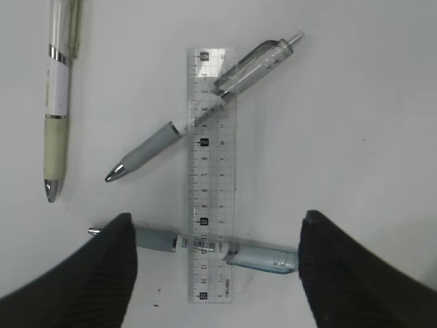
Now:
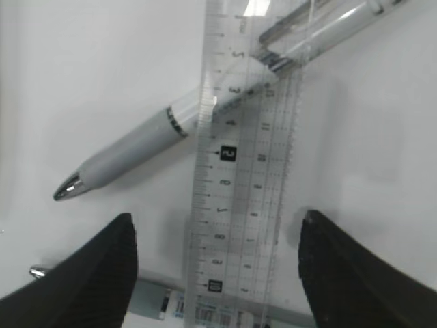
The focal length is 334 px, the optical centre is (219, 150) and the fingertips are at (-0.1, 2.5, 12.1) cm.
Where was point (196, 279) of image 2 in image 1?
[193, 218]
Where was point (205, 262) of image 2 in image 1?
[197, 207]
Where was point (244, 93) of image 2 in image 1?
[209, 110]
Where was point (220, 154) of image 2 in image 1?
[200, 142]
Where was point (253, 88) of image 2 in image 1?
[213, 107]
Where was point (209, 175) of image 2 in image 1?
[195, 155]
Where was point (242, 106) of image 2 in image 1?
[209, 117]
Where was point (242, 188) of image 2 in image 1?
[213, 160]
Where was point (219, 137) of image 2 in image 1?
[199, 134]
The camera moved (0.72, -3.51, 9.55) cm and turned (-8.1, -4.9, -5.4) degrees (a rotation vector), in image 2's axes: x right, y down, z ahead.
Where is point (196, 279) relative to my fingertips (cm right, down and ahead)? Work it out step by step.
Same point in image 1: (193, 218)
Lens distortion: small
With the camera's turn undone = (193, 218) rotated by (8.1, 4.9, 5.4) degrees = (218, 168)
Shift in y = 168 - 279 = -111 px
Pixels from centre = 168 - 150 = 18 px
Depth = (focal length × move down - pixels from centre × move ahead) / shift = (334 × (-3.51) - 18 × 9.55) / (-111) = (-1172.34 - 171.9) / (-111) = -1344.24 / (-111) = 12.1 cm
Right of the camera = (x - centre x) × depth / focal length = (196 - 219) × 12.1 / 334 = -0.8 cm
Down from the camera = (y - centre y) × depth / focal length = (279 - 150) × 12.1 / 334 = 4.7 cm
Offset = (right, down, depth) - fingertips = (-0.8, 4.7, 12.1) - (-0.1, 2.5, 12.1) = (-0.7, 2.2, 0.0) cm
Is that point where the fingertips would close? no
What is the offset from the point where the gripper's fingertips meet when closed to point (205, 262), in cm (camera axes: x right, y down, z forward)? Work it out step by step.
Same point in image 1: (197, 207)
Lens distortion: small
With the camera's turn undone = (197, 207) rotated by (8.1, 4.9, 5.4) degrees = (223, 158)
Shift in y = 158 - 262 = -104 px
Pixels from centre = 158 - 150 = 8 px
Depth = (focal length × move down - pixels from centre × move ahead) / shift = (334 × (-3.51) - 8 × 9.55) / (-104) = (-1172.34 - 76.4) / (-104) = -1248.74 / (-104) = 12.0 cm
Right of the camera = (x - centre x) × depth / focal length = (205 - 219) × 12.0 / 334 = -0.5 cm
Down from the camera = (y - centre y) × depth / focal length = (262 - 150) × 12.0 / 334 = 4.0 cm
Offset = (right, down, depth) - fingertips = (-0.5, 4.0, 12.0) - (-0.1, 2.5, 12.1) = (-0.4, 1.5, -0.1) cm
Is that point where the fingertips would close? maybe
